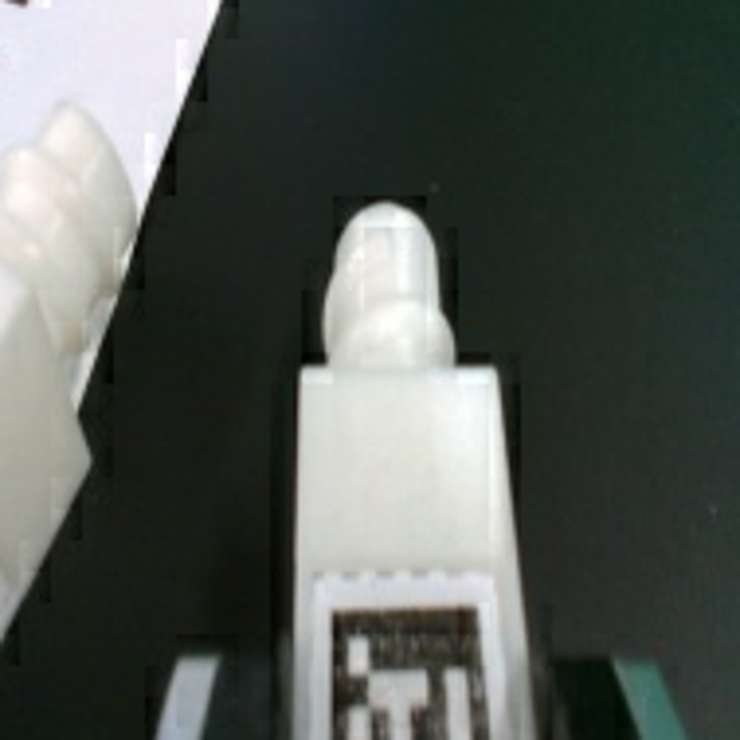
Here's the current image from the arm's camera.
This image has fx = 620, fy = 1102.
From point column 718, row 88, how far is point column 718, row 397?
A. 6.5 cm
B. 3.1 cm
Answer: A
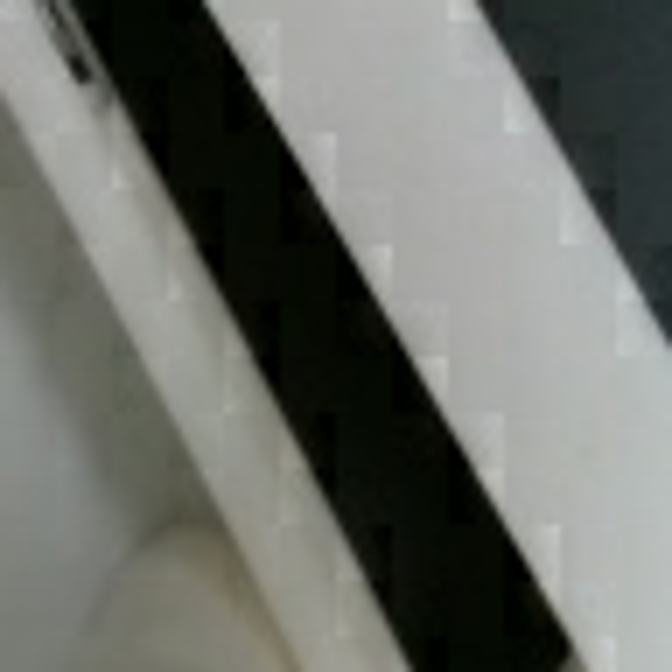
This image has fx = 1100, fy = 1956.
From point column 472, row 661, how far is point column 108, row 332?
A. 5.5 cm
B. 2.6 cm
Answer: A
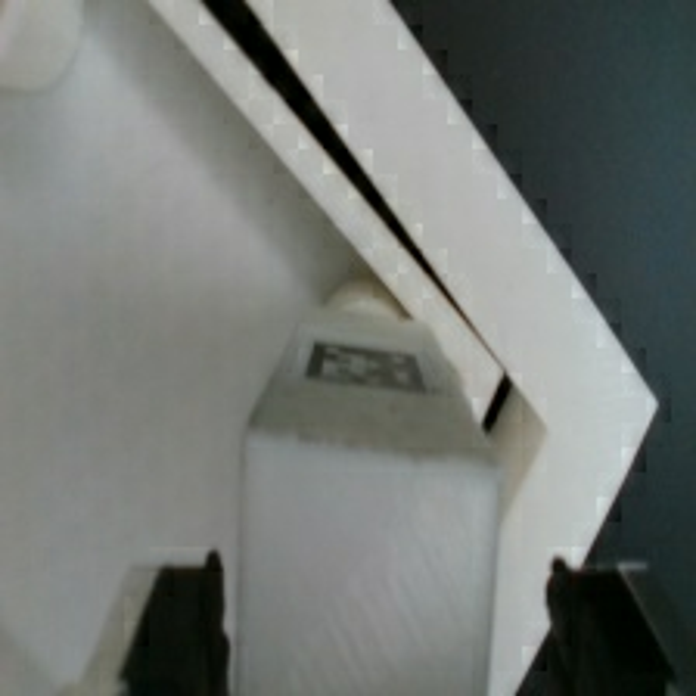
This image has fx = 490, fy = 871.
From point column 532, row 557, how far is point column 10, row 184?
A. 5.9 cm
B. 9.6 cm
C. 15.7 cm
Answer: C
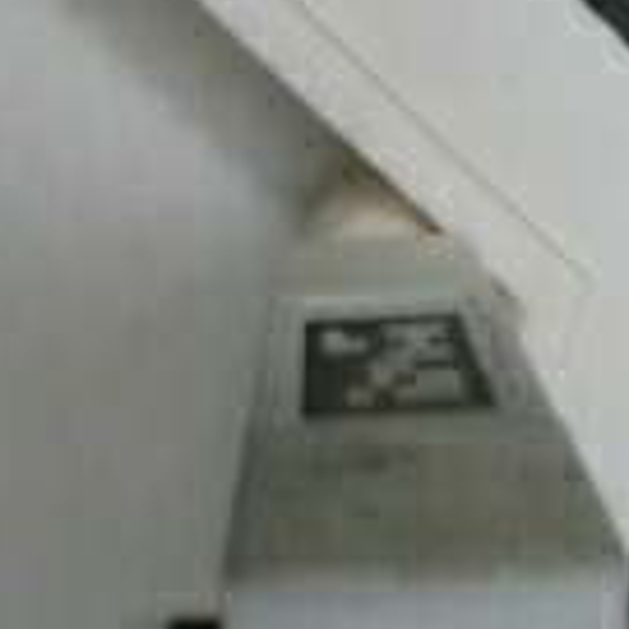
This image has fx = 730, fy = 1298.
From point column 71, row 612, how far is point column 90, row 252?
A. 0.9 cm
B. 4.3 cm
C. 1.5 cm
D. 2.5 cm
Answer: B
